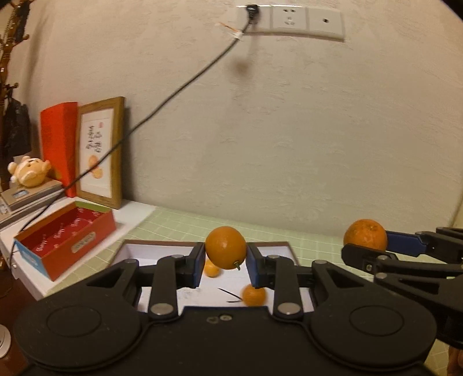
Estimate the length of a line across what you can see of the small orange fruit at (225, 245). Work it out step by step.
Real span ≈ 3.1 cm
Edge pixels: (225, 226), (225, 269)
Span in the image = 269 − 226 = 43 px
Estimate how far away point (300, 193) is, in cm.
51.9
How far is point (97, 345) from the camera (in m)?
0.04
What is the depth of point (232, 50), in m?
0.44
